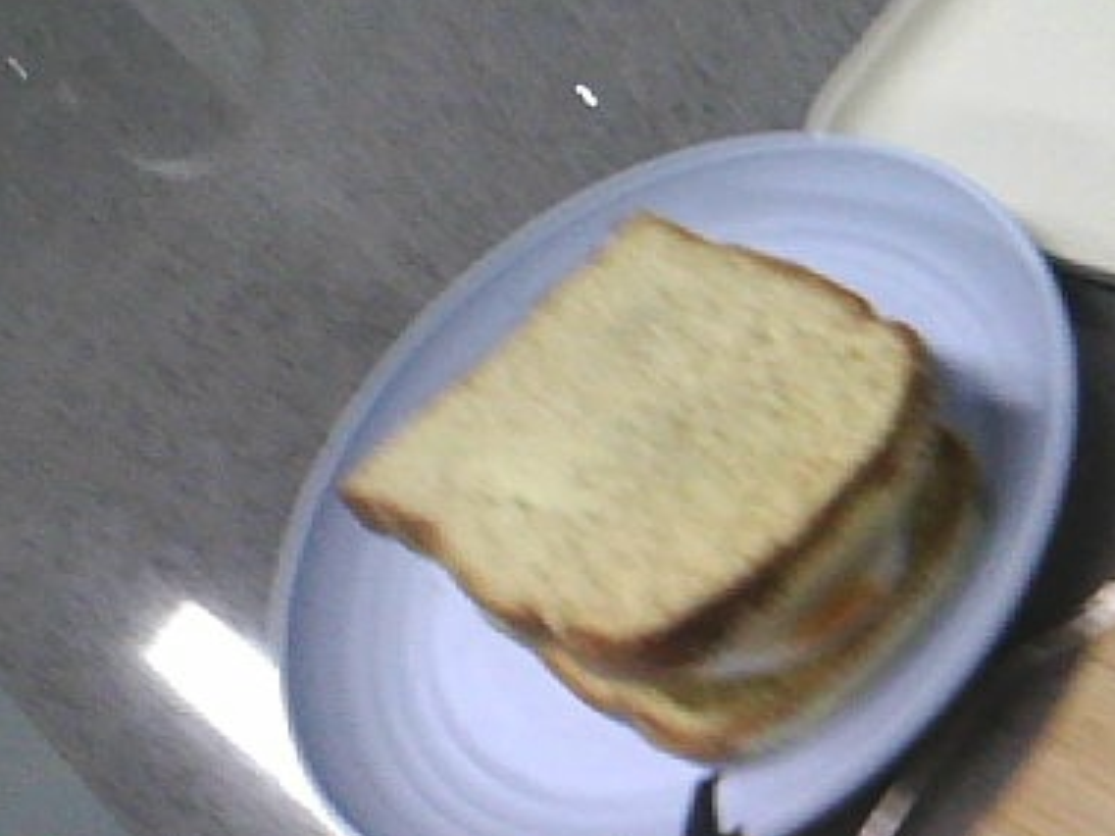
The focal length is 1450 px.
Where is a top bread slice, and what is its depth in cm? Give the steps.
Pixel: (628, 478)
Edges: (483, 604), (834, 286)
Apparent size = √((834 - 483)² + (604 - 286)²) = 474 px
True size ≈ 11.1 cm
Depth = focal length × true size / apparent size = 1450 × 11.1 / 474 = 34.0 cm
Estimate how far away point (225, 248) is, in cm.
57.3
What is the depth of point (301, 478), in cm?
47.9
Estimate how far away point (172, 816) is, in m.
0.433
